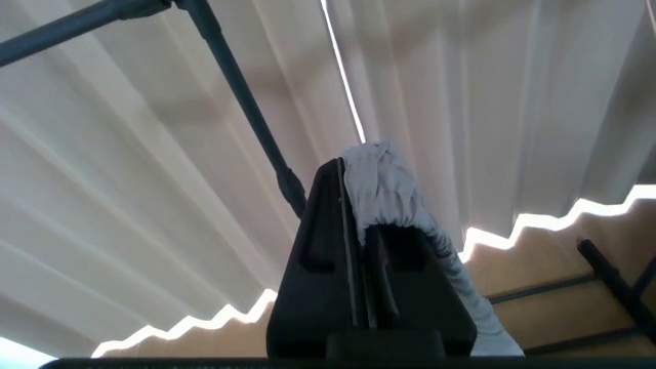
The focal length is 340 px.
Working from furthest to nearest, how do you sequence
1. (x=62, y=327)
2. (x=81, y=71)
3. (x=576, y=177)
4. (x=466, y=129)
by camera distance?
(x=62, y=327), (x=576, y=177), (x=466, y=129), (x=81, y=71)

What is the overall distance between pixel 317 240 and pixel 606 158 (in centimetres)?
115.7

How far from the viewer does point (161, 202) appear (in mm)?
823

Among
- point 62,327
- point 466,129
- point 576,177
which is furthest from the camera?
point 62,327

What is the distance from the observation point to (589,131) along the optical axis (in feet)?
2.776

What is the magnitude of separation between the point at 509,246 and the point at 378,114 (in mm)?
761

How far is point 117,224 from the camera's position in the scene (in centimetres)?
85.6

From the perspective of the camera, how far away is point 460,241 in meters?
1.109

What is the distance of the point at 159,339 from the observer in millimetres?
1301

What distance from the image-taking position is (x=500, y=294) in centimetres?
105.2

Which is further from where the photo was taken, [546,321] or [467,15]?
[546,321]

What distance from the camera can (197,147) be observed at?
72.0cm

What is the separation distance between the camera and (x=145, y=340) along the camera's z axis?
51.80 inches

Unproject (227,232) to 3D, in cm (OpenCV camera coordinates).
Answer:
(-26.8, 13.6, 93.3)

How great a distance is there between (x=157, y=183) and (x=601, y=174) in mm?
1218

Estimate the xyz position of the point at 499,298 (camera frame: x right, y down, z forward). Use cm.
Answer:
(55.5, 36.4, 104.0)

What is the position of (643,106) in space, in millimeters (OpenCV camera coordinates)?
(783, -188, 809)

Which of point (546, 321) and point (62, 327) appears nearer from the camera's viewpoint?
point (546, 321)

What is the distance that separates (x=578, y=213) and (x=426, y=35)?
90.0 cm

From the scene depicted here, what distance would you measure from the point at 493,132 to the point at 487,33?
0.859ft

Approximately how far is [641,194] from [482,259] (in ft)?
1.733

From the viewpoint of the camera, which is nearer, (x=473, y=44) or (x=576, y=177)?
(x=473, y=44)

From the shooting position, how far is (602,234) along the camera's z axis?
1.078m
